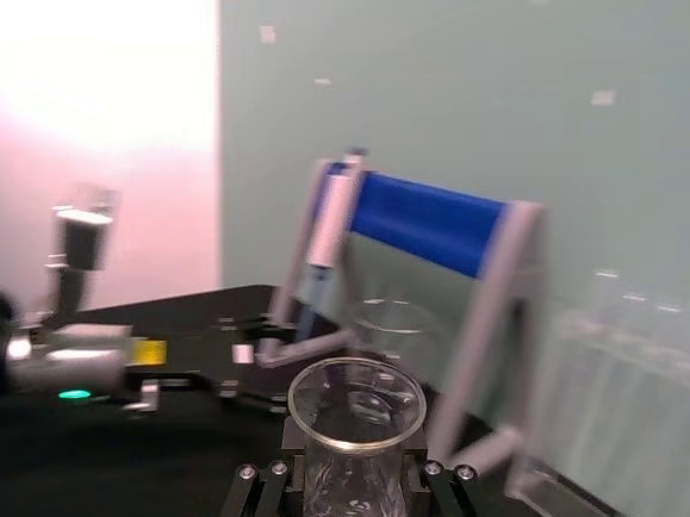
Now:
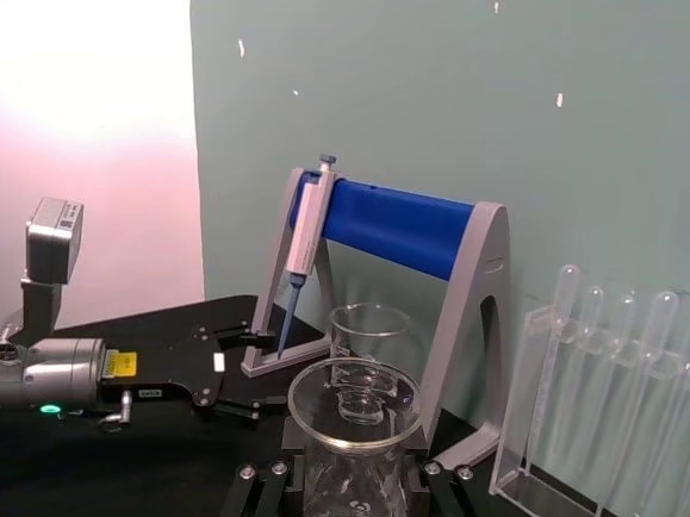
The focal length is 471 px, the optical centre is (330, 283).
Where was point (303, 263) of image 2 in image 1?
[326, 256]
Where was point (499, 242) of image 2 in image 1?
[535, 243]
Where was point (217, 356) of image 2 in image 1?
[238, 347]
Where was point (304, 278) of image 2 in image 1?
[325, 270]
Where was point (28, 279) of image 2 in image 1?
[65, 264]
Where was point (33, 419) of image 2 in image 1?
[50, 403]
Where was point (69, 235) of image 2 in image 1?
[106, 220]
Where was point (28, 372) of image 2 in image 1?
[57, 356]
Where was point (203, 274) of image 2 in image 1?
[220, 263]
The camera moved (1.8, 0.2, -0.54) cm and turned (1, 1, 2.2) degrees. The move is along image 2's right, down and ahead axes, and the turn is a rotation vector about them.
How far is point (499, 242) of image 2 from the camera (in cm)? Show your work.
In image 1: (535, 243)
Lens distortion: small
Without the rotation = (535, 243) rotated by (-1, -1, -2.2) degrees = (523, 244)
Parallax in x = 523 − 499 = 24 px
Pixels from centre = 523 − 330 = 193 px
Depth = (focal length × move right − pixels from centre × move ahead) ÷ parallax = (471 × 1.8 − 193 × (-0.54)) ÷ 24 = (847.8 − (-104.22)) ÷ 24 = 952.02 ÷ 24 = 39.7 cm
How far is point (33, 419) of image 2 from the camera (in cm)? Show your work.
In image 1: (50, 403)
Lens distortion: small
Without the rotation = (50, 403) rotated by (-1, -1, -2.2) degrees = (42, 424)
Parallax in x = 42 − 33 = 9 px, too small to triangulate
Depth ≈ 51.7 cm
